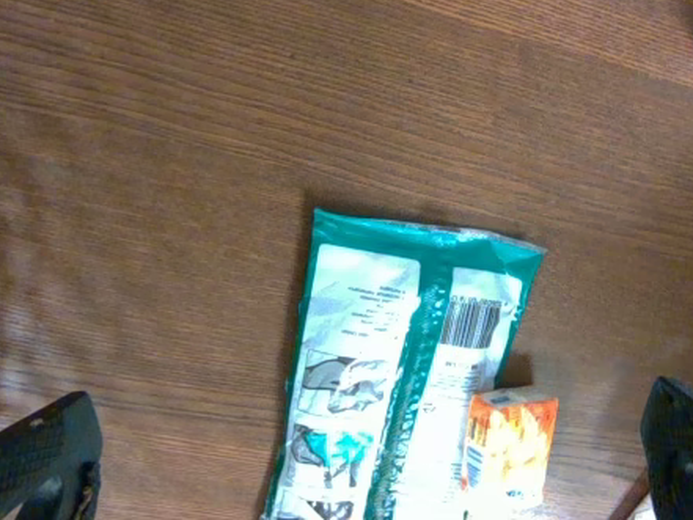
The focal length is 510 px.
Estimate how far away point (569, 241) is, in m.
0.32
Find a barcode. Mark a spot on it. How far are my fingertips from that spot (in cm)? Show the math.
Where the fingertips would meet: at (355, 420), depth ≈ 9.5 cm
Barcode: at (475, 314), depth ≈ 30.7 cm
Forward = object depth - fingertip depth = 30.7 - 9.5 = 21.2 cm
Right of the fingertips ≈ 7.0 cm
Down from the fingertips ≈ 1.1 cm
Total distance = √(forward² + right² + down²) = √(21.2² + 7.0² + 1.1²) = 22.4 cm
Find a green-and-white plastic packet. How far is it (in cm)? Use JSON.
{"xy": [415, 294], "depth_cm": 29.7}
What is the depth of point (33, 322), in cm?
29.2
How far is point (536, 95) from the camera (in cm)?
30.5
